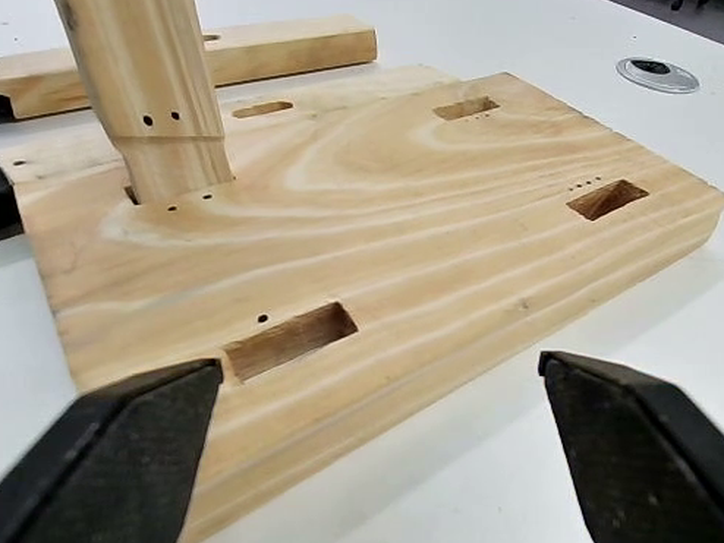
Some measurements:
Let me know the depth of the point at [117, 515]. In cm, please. 6 cm, roughly.
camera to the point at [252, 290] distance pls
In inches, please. I'd say 5 in.
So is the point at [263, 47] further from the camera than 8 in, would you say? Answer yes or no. Yes
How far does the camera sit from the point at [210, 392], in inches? 4 in, roughly.
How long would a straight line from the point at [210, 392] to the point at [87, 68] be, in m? Estimated: 0.11 m.
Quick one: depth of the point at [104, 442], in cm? Somewhere near 6 cm.
